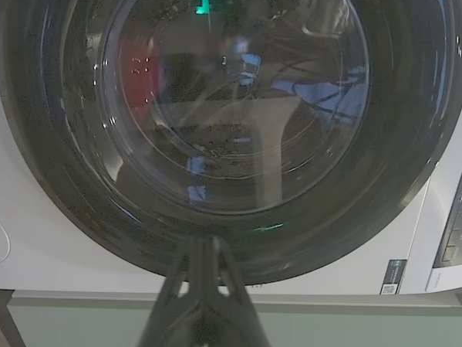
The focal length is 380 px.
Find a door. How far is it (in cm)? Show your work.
Location: (415, 90)
Opposite edges: (5, 110), (460, 110)
Apparent size = 460 - 5 = 455 px
Physical size: about 48.5 cm
Depth = focal length * physical size / apparent size = 380 * 48.5 / 455 = 40.5 cm
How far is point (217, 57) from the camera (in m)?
0.427
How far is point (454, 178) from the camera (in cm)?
46.5
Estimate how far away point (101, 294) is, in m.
0.630
